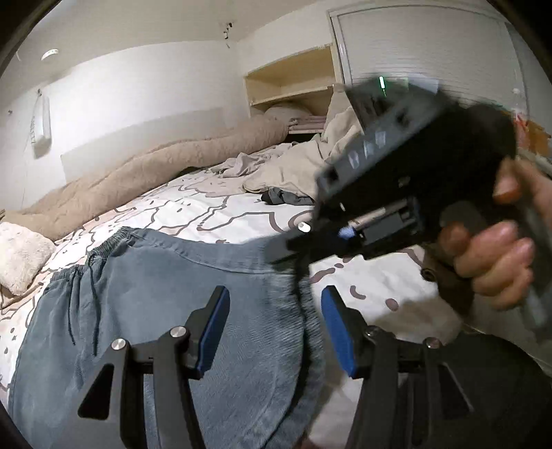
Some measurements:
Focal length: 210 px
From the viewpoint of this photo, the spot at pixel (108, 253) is 38.0 cm away.
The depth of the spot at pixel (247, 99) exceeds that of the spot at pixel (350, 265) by 111.2 cm.
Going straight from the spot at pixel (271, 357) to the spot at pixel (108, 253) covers 44.0 cm.
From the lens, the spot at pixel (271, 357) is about 16.5 cm away.
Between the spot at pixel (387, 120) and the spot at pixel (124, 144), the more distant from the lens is the spot at pixel (124, 144).
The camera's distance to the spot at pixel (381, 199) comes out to 9.0 cm.
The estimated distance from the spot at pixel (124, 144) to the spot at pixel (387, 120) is 135.4 cm.
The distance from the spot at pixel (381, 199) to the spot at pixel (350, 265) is 19.0 cm.
